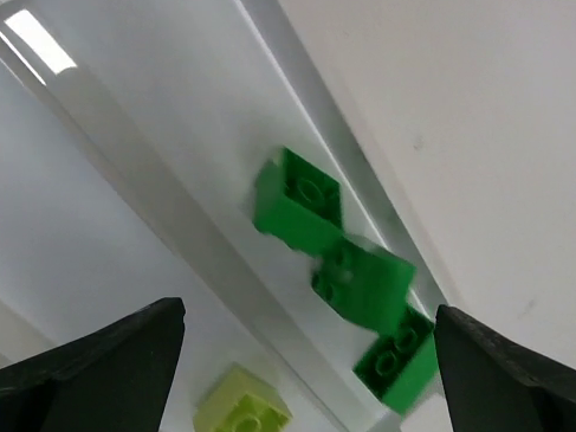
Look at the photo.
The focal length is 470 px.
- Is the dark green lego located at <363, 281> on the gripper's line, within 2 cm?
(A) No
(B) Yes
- A
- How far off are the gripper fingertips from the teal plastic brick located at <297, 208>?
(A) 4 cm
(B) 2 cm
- A
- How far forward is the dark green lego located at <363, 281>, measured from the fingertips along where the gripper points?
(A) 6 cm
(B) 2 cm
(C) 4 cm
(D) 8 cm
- C
